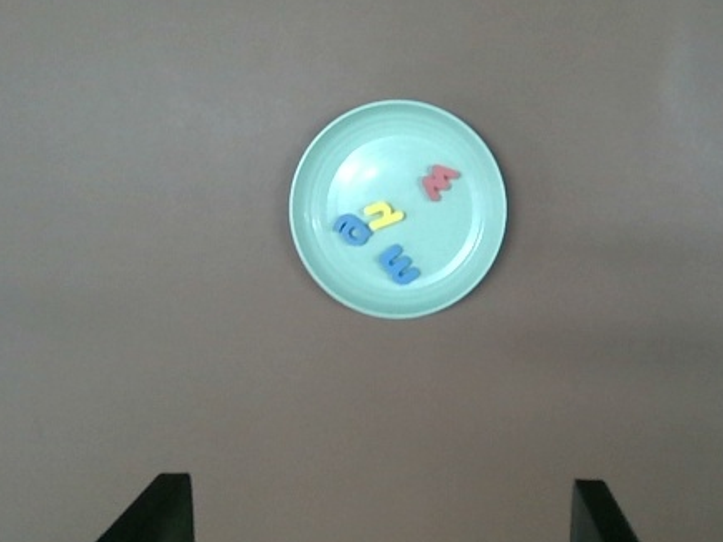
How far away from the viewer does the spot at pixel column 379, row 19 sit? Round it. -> ~23 inches.
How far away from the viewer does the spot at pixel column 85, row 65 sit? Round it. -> ~25 inches.
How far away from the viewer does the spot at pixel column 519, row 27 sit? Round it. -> ~23 inches.
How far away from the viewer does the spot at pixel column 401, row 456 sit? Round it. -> ~26 inches.
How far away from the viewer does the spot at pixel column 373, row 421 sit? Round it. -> ~25 inches.
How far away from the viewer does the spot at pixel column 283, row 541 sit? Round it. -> ~27 inches.
